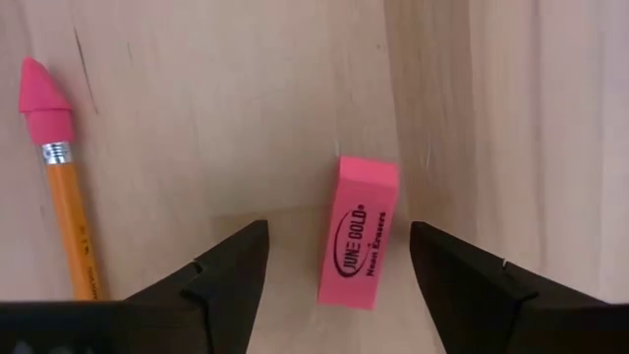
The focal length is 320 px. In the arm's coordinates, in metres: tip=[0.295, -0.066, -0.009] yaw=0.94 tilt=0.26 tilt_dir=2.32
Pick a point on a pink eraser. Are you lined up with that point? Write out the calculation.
Pink eraser: at (359, 233)
Going straight down, the gripper lands at: (342, 233)
Error right in the image ≈ 0.003 m
Error up in the image ≈ 0.003 m
Image right, in the arm's axes = (cos(yaw), sin(yaw)) = (cos(0.94), sin(0.94)) = (0.590, 0.808)
Image up, in the arm's axes = (-sin(yaw), cos(yaw)) = (-0.808, 0.590)
Move = error right · image right + error up · image up = 0.003 · (0.590, 0.808) + 0.003 · (-0.808, 0.590) = (-0.001, 0.004) m
Goal = tip + move = (0.295, -0.066) + (-0.001, 0.004) = (0.294, -0.062) m
Distance to move = √((-0.001)² + 0.004²) = 0.004 m
Lined up (within 0.02 m)? 0.004 < 0.02, so yes
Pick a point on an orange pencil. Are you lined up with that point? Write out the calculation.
Orange pencil: at (62, 198)
Going straight down, the gripper lands at: (342, 233)
Error right in the image ≈ -0.087 m
Error up in the image ≈ 0.014 m
Image right, in the arm's axes = (cos(yaw), sin(yaw)) = (cos(0.94), sin(0.94)) = (0.590, 0.808)
Image up, in the arm's axes = (-sin(yaw), cos(yaw)) = (-0.808, 0.590)
Move = error right · image right + error up · image up = -0.087 · (0.590, 0.808) + 0.014 · (-0.808, 0.590) = (-0.063, -0.062) m
Goal = tip + move = (0.295, -0.066) + (-0.063, -0.062) = (0.232, -0.128) m
Distance to move = √((-0.063)² + (-0.062)²) = 0.088 m
Lined up (within 0.02 m)? 0.088 ≥ 0.02, so no
